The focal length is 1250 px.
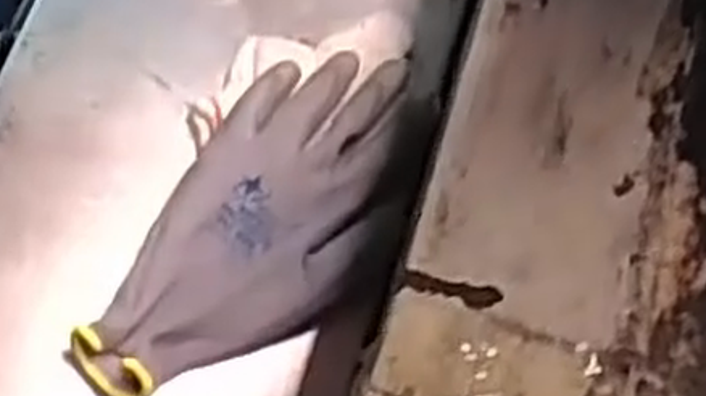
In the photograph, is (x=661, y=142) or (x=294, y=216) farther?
(x=294, y=216)

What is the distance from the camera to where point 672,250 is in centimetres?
47.4

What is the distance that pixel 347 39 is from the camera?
2.235ft

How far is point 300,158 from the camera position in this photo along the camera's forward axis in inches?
24.50

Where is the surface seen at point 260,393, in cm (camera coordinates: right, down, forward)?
(-4.4, 9.4, 59.2)

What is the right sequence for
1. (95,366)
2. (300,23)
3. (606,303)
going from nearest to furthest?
(606,303) → (95,366) → (300,23)

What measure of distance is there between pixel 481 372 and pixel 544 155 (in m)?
0.095

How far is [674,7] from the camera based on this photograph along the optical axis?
0.530m

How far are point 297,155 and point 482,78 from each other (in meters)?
0.146

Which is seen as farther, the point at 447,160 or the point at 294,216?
the point at 294,216

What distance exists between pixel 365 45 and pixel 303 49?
3.3cm

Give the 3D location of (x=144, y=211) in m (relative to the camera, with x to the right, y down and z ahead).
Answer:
(-0.107, 0.007, 0.636)

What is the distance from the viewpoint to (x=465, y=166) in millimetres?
485

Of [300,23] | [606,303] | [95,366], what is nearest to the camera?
[606,303]

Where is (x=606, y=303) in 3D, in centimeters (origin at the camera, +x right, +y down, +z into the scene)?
(9.2, 3.9, 46.2)

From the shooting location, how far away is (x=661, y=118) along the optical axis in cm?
50.4

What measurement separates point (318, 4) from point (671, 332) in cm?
31.4

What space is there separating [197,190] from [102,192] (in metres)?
0.057

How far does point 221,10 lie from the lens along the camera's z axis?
2.269ft

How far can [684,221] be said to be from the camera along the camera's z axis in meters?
0.481

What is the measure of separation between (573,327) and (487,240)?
0.044 m

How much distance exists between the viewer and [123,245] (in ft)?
2.059
